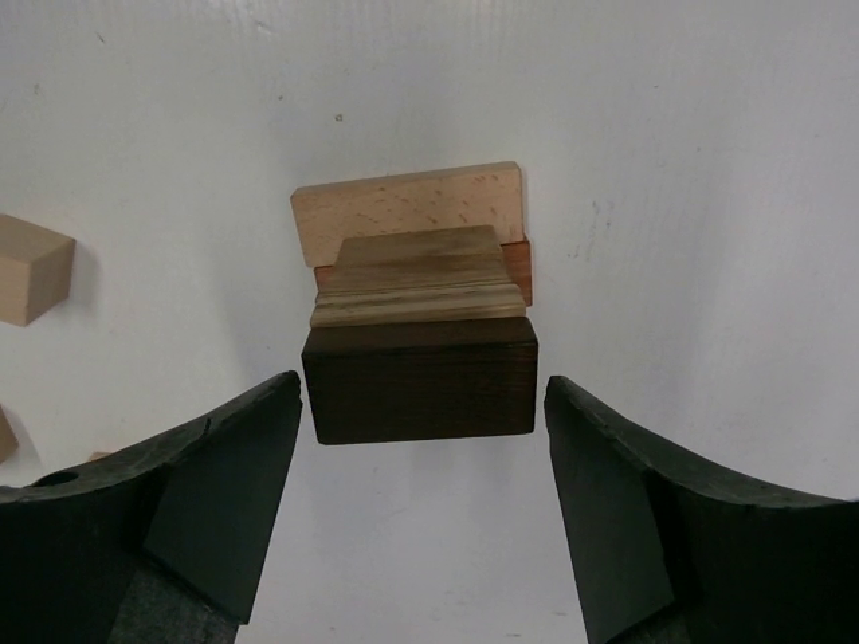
whats the distance to the light-tan wood block at [36, 255] from the gripper fingers
A rough figure will do.
That's about 17 cm.
Estimate the distance between the camera and the dark block at [424, 381]. A rough figure will do.
14 cm from the camera.
